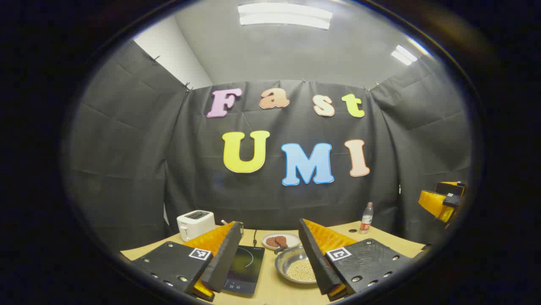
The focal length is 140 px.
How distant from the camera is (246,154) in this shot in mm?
967

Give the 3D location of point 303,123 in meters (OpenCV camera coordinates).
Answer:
(0.263, -0.277, 1.019)

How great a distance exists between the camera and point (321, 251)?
2.83 inches

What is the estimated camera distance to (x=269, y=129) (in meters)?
1.015

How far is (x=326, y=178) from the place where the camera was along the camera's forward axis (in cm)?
90.2

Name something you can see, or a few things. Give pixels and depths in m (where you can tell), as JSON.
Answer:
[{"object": "small plate", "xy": [281, 240], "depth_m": 0.601}, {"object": "bottle", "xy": [366, 218], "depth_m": 0.538}, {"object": "induction cooktop", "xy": [245, 271]}, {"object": "white toaster", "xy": [195, 224], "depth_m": 0.501}, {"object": "pot", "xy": [298, 267]}]

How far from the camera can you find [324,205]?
2.787 feet

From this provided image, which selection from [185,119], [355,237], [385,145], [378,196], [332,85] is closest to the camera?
[355,237]

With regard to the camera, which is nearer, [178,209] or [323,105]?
[178,209]

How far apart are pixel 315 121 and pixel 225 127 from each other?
73.6 centimetres

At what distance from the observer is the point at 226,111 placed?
1089 millimetres

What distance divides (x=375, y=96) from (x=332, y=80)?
1549 millimetres

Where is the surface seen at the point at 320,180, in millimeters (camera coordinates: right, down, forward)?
(359, 209, 902)

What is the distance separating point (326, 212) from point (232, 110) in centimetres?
119.1

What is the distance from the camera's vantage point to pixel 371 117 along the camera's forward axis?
0.995 metres

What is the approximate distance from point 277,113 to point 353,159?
0.738 metres

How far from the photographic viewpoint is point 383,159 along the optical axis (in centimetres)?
84.7

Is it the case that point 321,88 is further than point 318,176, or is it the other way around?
point 321,88
